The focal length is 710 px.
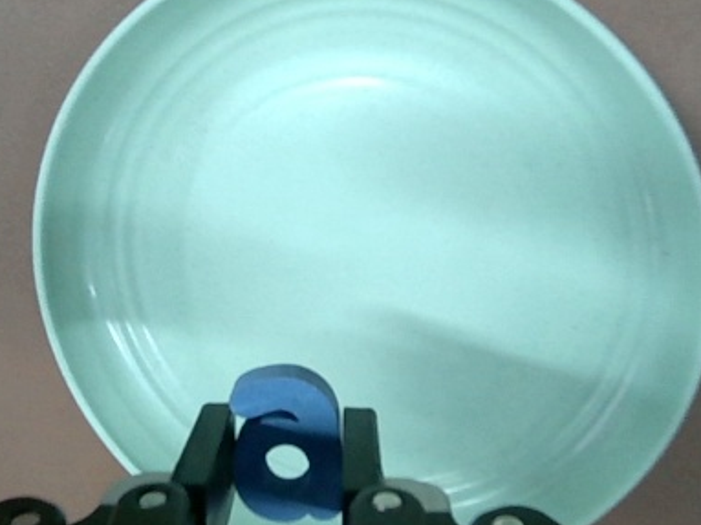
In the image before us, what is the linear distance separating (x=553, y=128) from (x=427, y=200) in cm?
4.3

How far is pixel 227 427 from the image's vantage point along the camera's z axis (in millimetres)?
153

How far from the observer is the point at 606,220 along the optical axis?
0.208 m

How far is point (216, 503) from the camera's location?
14.0 cm

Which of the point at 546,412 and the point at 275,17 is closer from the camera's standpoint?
the point at 275,17

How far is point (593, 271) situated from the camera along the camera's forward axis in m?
0.215

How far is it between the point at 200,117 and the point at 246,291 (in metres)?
0.059

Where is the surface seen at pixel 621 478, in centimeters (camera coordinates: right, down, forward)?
(7.8, 6.2, 21.2)

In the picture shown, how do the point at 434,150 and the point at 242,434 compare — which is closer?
the point at 242,434

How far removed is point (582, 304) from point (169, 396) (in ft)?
0.464

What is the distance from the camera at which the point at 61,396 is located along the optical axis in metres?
0.269

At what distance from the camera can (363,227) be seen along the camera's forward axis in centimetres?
22.5

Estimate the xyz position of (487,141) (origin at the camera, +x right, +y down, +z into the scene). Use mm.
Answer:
(41, -36, 210)

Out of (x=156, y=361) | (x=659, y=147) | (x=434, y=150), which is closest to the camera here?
(x=659, y=147)

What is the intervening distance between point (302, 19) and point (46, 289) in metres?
0.117

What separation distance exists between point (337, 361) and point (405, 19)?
0.112 meters

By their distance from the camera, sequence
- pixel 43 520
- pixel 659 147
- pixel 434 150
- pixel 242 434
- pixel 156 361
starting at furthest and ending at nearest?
pixel 156 361 > pixel 434 150 > pixel 659 147 > pixel 242 434 > pixel 43 520

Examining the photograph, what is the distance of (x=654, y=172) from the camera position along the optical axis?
0.190m

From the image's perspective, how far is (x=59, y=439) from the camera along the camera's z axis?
0.274 meters

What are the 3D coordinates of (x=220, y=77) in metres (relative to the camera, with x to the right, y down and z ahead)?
(-0.040, -0.057, 0.215)

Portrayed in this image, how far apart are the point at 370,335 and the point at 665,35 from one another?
126mm

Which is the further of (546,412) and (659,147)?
(546,412)

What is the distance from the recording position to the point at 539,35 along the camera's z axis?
0.187 metres
